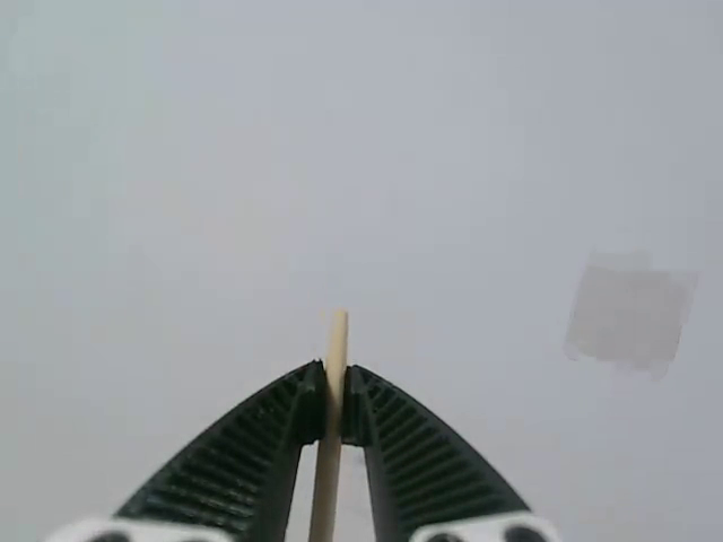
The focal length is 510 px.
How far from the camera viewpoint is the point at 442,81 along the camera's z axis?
319mm

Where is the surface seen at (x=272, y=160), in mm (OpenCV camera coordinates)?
(-69, -75, 346)

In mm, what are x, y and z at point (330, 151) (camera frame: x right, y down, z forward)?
(-29, -79, 336)

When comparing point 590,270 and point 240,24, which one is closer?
point 590,270

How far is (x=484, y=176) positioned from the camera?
12.12 inches

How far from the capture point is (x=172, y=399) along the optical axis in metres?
0.36

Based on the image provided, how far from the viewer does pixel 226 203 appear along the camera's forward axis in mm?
353

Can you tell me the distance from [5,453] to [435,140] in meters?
0.41

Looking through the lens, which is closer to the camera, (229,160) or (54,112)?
(229,160)

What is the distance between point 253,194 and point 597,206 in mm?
217

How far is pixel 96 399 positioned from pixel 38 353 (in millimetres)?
62

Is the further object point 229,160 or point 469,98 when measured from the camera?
point 229,160

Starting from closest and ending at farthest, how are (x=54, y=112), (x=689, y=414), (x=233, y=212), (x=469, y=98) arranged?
(x=689, y=414) → (x=469, y=98) → (x=233, y=212) → (x=54, y=112)

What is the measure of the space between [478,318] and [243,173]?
0.612 feet

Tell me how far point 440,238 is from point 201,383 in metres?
0.19

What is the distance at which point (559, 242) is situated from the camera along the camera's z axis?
28.8 centimetres

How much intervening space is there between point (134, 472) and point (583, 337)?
1.055 feet

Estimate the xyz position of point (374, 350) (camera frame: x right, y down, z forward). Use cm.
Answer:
(0.0, 4.9, 31.7)

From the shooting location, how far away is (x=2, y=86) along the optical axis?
417 mm

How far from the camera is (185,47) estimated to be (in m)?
0.37

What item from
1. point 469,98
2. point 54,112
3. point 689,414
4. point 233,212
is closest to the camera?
point 689,414

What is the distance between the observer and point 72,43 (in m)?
0.40

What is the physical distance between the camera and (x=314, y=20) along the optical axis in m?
0.35
